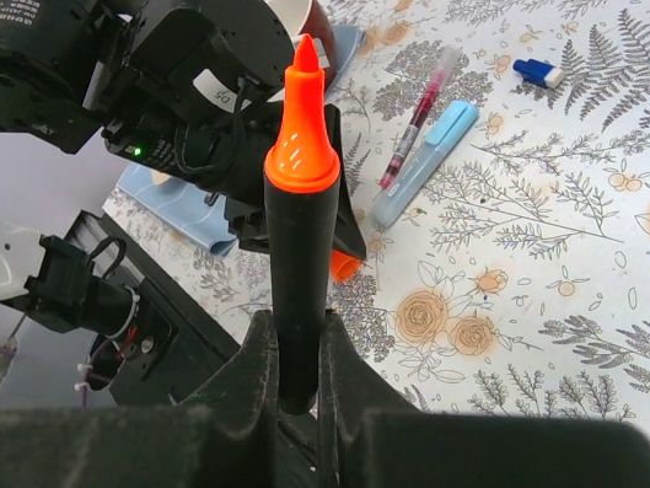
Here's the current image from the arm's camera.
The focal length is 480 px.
- How much distance separates the camera from pixel [460, 407]? (Unit: metres) Tell me briefly.
- Estimated at 0.306m.
- camera distance: pixel [125, 184] less than pixel [86, 393]? Yes or no?
- No
- Pixel [127, 246] and pixel [643, 323]: which one is nearer to the camera? Tell me briefly.
- Looks like pixel [643, 323].
